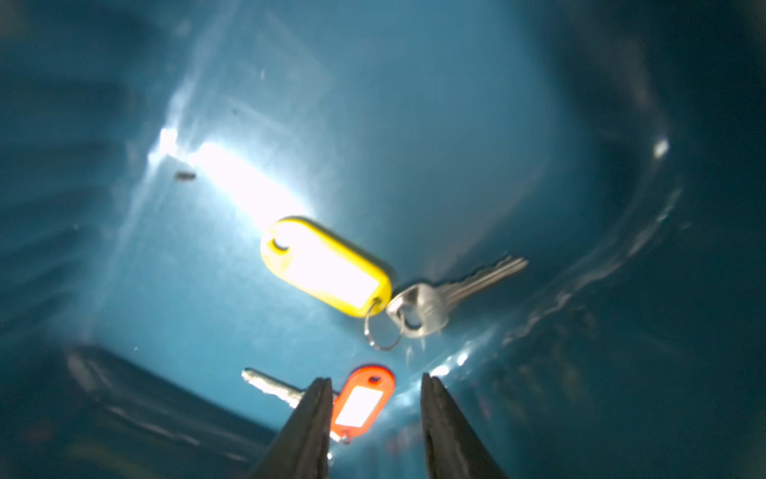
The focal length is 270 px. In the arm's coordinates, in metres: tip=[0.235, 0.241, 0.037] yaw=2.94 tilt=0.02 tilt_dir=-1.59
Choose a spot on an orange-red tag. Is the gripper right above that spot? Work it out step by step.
Orange-red tag: pixel (368, 390)
Spot straight below the gripper: (379, 346)
Gap right in the image ≈ -0.005 m
Gap up in the image ≈ -0.024 m
Image right, in the arm's axes = (cos(yaw), sin(yaw)) = (cos(2.94), sin(2.94)) = (-0.980, 0.200)
Image up, in the arm's axes = (-sin(yaw), cos(yaw)) = (-0.200, -0.980)
Move = gap right * image right + gap up * image up = -0.005 * (-0.980, 0.200) + (-0.024) * (-0.200, -0.980) = (0.010, 0.023) m
New position = tip + move = (0.235, 0.241) + (0.010, 0.023) = (0.245, 0.264) m
Distance to move = sqrt(0.010^2 + 0.023^2) = 0.025 m
Lined up (within 0.02 m)? 0.025 >= 0.02, so no
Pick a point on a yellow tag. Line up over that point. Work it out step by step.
Yellow tag: pixel (301, 253)
Spot straight below the gripper: (379, 346)
Gap right in the image ≈ -0.027 m
Gap up in the image ≈ 0.042 m
Image right, in the arm's axes = (cos(yaw), sin(yaw)) = (cos(2.94), sin(2.94)) = (-0.980, 0.200)
Image up, in the arm's axes = (-sin(yaw), cos(yaw)) = (-0.200, -0.980)
Move = gap right * image right + gap up * image up = -0.027 * (-0.980, 0.200) + 0.042 * (-0.200, -0.980) = (0.018, -0.047) m
New position = tip + move = (0.235, 0.241) + (0.018, -0.047) = (0.253, 0.194) m
Distance to move = sqrt(0.018^2 + (-0.047)^2) = 0.050 m
Lined up already (within 0.02 m)? 0.050 >= 0.02, so no
